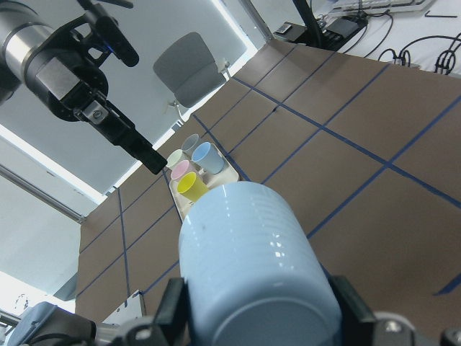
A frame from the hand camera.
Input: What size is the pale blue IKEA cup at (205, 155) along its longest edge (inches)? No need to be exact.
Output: 4 in
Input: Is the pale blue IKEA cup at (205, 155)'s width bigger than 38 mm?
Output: Yes
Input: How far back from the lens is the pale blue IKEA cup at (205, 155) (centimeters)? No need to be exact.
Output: 100 cm
